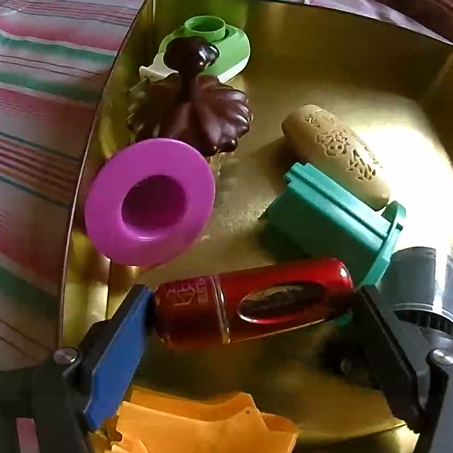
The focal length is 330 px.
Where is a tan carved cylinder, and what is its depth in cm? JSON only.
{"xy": [337, 157], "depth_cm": 16.9}
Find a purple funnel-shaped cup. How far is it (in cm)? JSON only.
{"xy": [150, 202], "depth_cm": 13.6}
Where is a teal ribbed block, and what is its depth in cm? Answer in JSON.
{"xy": [334, 227], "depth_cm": 14.0}
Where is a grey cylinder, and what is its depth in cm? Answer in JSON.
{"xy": [423, 292], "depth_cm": 12.1}
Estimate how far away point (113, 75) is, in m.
0.146
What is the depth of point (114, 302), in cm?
13.8
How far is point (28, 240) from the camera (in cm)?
14.6
